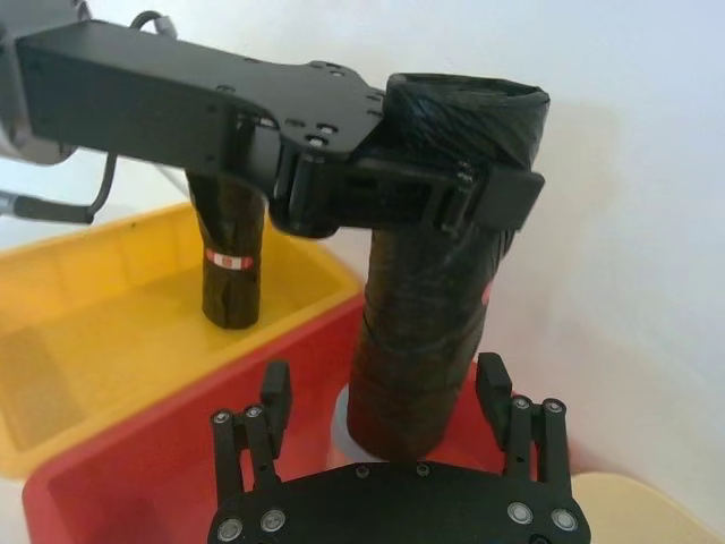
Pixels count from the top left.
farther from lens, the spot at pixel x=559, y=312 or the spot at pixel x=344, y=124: spot at pixel x=559, y=312
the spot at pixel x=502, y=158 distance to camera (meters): 0.12
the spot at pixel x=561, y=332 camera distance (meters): 0.26
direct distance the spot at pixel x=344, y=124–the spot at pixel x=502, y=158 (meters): 0.04
